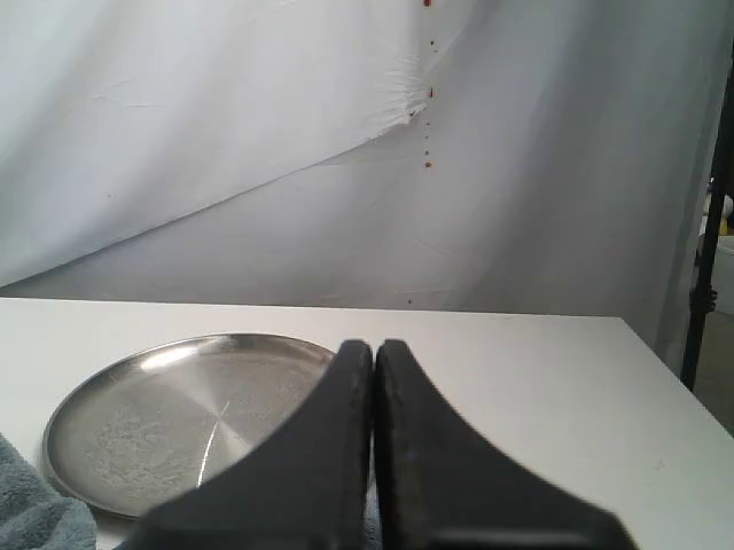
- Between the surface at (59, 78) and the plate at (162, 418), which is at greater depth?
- The surface at (59, 78), by depth.
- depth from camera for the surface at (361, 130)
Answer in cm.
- That's 91.6 centimetres.
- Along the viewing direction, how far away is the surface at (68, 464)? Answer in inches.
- Close to 16.6 inches.
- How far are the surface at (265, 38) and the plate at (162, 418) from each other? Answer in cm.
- Around 60.4 centimetres.
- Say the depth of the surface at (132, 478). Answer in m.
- That's 0.419 metres.
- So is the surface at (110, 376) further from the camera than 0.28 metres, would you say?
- Yep.
